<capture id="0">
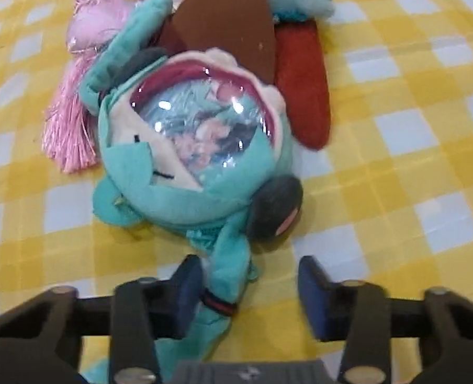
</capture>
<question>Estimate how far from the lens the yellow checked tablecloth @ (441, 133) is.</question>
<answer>18.7 cm</answer>
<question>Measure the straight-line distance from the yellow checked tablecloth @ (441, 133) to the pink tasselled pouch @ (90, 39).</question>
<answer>21.7 cm</answer>
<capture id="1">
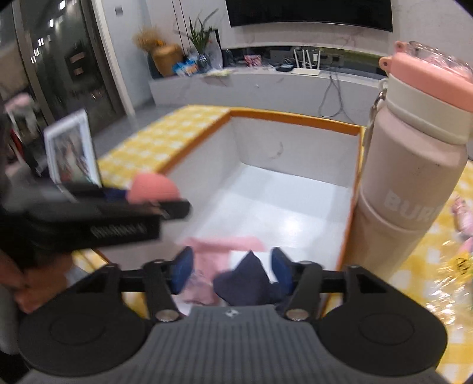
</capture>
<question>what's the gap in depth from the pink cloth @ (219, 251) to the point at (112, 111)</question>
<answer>176.1 cm</answer>
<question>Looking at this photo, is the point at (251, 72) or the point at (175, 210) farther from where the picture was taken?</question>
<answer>the point at (251, 72)</answer>
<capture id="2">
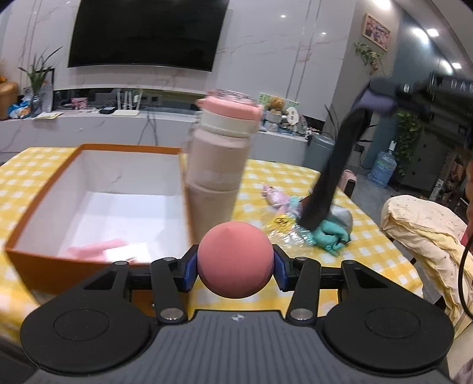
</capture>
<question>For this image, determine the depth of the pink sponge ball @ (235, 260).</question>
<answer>11.7 cm</answer>
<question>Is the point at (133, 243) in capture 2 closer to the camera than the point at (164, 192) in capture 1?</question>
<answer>no</answer>
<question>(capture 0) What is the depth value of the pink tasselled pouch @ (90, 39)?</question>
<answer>22.4 cm</answer>
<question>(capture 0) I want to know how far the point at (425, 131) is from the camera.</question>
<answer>18.9 cm</answer>
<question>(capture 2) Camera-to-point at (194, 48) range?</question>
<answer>130.2 cm</answer>
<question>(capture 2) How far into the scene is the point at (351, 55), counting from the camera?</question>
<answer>159.1 cm</answer>
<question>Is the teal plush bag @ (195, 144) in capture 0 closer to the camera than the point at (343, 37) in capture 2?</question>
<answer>yes</answer>
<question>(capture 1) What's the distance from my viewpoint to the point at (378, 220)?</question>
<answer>14.0 cm</answer>
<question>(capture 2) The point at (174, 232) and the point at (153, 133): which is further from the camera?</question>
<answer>the point at (153, 133)</answer>
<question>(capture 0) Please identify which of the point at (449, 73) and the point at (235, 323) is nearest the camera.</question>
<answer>the point at (235, 323)</answer>
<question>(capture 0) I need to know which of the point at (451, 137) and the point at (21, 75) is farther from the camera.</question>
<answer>the point at (21, 75)</answer>
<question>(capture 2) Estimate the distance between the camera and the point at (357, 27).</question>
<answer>142.0 cm</answer>
